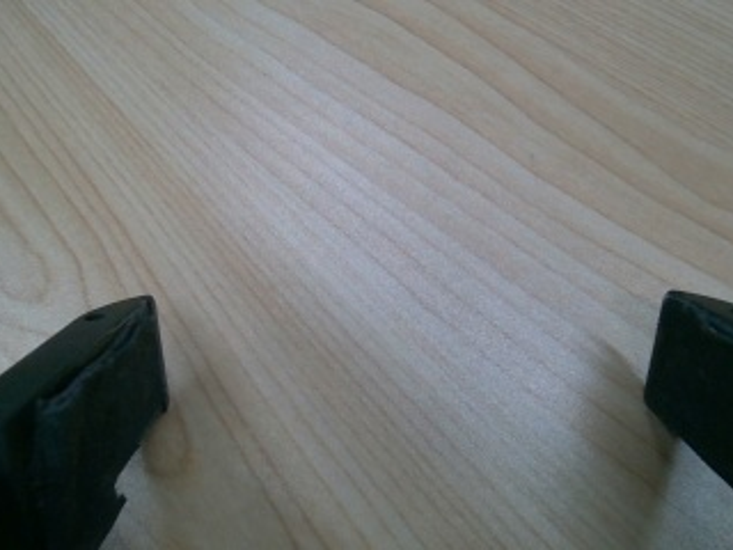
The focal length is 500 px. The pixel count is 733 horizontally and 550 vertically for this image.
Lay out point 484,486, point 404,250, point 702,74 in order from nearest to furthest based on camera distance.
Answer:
point 484,486, point 404,250, point 702,74

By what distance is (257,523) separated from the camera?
8.5 centimetres

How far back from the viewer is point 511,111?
0.13 meters

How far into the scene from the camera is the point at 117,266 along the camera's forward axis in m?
0.11

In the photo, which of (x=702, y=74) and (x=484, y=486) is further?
(x=702, y=74)

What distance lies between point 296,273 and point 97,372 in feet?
0.17

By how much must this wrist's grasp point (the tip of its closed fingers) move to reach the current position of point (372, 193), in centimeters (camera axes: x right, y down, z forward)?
(-0.6, -2.6, 0.5)

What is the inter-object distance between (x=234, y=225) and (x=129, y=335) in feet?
0.15

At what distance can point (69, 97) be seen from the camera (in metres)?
0.13

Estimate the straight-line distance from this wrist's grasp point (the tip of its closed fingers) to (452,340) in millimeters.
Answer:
17

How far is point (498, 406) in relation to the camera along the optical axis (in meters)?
0.10

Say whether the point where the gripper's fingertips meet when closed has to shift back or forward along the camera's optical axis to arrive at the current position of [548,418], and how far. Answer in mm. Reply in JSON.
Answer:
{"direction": "back", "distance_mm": 19}

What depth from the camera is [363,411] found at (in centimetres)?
9.4

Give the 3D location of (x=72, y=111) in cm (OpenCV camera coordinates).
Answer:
(-7.7, -4.3, 12.9)

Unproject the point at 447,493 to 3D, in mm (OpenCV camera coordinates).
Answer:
(14, 39, 88)

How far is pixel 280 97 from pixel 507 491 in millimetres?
107

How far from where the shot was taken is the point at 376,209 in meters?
0.12

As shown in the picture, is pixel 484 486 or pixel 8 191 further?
pixel 8 191

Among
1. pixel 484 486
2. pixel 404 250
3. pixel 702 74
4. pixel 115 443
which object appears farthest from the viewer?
pixel 702 74

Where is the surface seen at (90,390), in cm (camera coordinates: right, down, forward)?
(-3.4, 1.4, 6.1)

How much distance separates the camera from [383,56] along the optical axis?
13.9 cm

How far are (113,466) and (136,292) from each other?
0.05 meters

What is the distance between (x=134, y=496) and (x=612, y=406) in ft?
0.29

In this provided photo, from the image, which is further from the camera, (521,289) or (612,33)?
(612,33)

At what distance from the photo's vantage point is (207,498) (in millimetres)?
87

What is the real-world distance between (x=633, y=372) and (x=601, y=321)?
0.01 meters

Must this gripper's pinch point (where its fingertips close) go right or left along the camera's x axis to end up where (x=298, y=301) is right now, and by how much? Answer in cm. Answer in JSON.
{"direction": "left", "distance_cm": 2.1}
